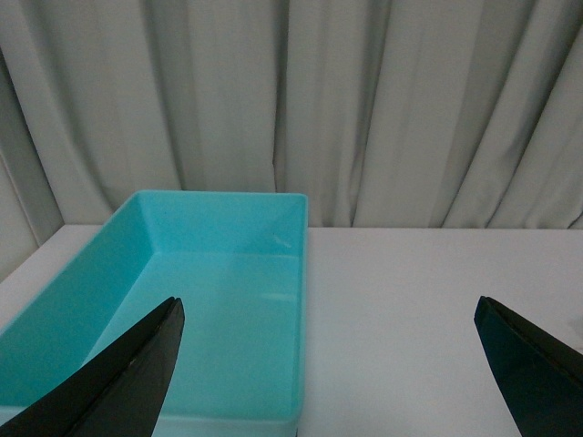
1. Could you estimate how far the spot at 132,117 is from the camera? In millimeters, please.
around 456 millimeters
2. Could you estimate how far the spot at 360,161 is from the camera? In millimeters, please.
around 502 millimeters
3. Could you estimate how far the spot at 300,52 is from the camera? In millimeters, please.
around 407 millimeters
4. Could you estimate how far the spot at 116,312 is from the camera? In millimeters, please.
around 431 millimeters
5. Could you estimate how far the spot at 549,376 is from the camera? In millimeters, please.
around 75 millimeters
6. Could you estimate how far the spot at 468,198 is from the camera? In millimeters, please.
around 535 millimeters
